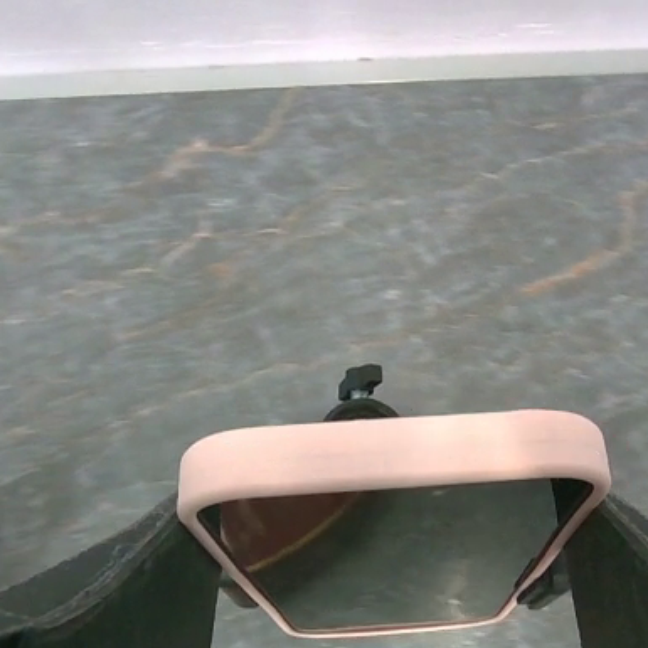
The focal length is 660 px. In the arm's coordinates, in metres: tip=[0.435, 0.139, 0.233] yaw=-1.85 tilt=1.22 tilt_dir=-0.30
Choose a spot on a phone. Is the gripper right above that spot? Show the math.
Phone: pixel (391, 453)
Where the gripper would land: (399, 490)
Error right in the picture ≈ -0.004 m
Error up in the picture ≈ -0.002 m
Picture right, in the arm's axes = (cos(yaw), sin(yaw)) = (cos(-1.85), sin(-1.85)) = (-0.276, -0.961)
Picture up, in the arm's axes = (-sin(yaw), cos(yaw)) = (0.961, -0.276)
Move = error right × picture right + error up × picture up = -0.004 × (-0.276, -0.961) + (-0.002) × (0.961, -0.276) = (-0.001, 0.004) m
New position = tip + move = (0.435, 0.139) + (-0.001, 0.004) = (0.434, 0.143) m
Length of the move = √((-0.001)² + 0.004²) = 0.004 m
Lined up (within 0.02 m)? 0.004 < 0.02, so yes
